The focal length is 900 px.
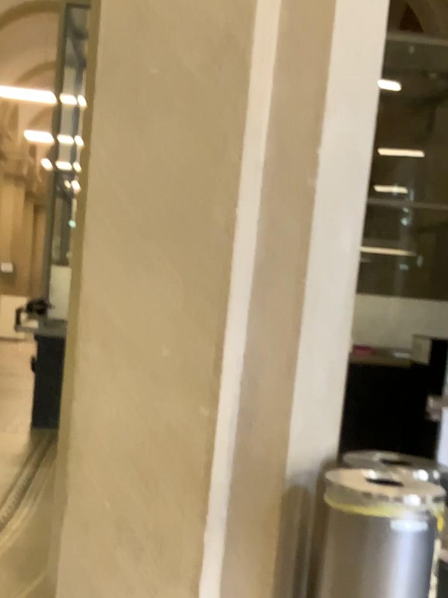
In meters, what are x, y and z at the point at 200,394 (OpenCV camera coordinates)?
(-0.07, 0.29, 2.72)

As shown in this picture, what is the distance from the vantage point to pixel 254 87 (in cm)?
283

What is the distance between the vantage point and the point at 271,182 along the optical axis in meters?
2.88

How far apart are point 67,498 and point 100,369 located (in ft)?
1.49

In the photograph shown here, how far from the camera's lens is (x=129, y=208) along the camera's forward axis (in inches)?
113

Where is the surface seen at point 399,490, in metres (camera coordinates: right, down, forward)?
(0.51, 0.56, 2.60)

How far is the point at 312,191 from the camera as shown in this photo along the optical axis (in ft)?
9.63

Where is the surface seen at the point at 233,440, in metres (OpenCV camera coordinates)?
(0.03, 0.45, 2.83)

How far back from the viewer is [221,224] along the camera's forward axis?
108 inches

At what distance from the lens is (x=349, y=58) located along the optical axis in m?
2.94

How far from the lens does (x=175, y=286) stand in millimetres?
2791

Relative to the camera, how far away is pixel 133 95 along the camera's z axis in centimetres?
288

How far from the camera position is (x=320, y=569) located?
2752mm
